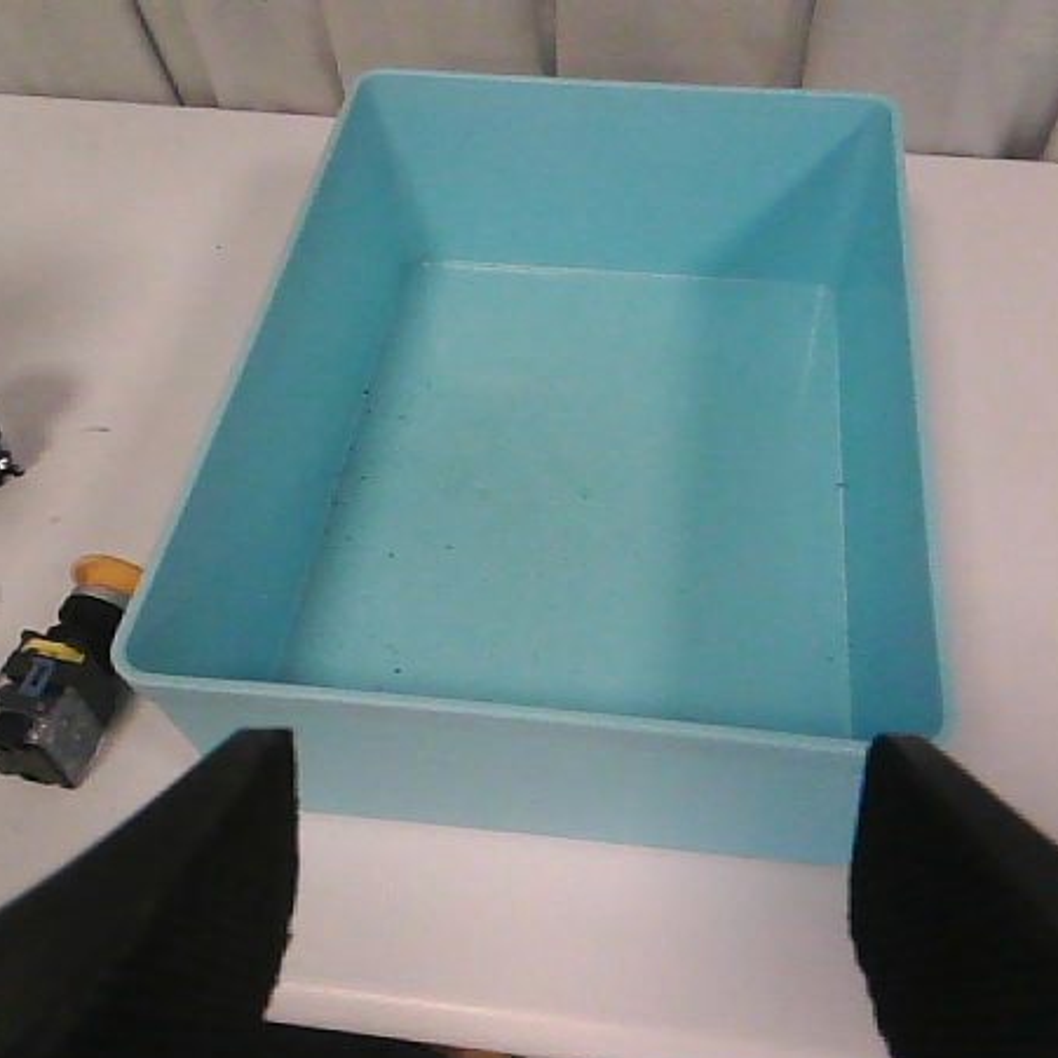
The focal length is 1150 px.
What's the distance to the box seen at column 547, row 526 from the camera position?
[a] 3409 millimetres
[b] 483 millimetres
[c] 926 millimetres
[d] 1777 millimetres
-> b
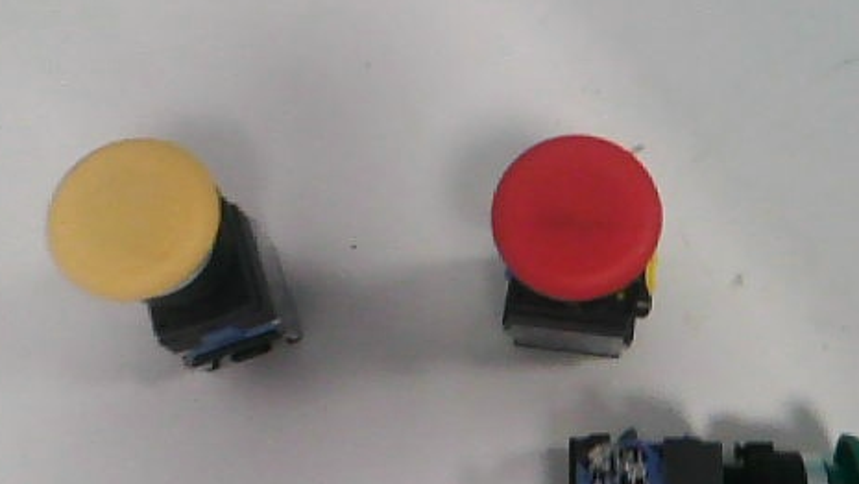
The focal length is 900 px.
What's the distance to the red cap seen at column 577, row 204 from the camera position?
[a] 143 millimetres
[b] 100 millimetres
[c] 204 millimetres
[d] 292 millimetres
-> c
